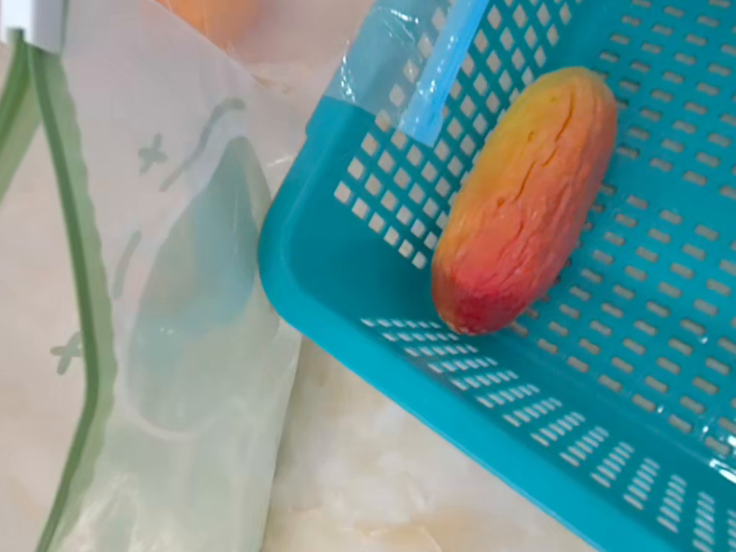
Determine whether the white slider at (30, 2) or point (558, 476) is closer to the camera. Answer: the white slider at (30, 2)
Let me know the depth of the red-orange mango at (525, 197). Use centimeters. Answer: roughly 26.7 centimeters
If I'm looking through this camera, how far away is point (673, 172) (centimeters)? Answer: roughly 29.9 centimeters
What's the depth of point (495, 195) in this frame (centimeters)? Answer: roughly 27.0 centimeters
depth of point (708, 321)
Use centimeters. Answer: roughly 27.8 centimeters
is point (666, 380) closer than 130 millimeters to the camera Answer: no
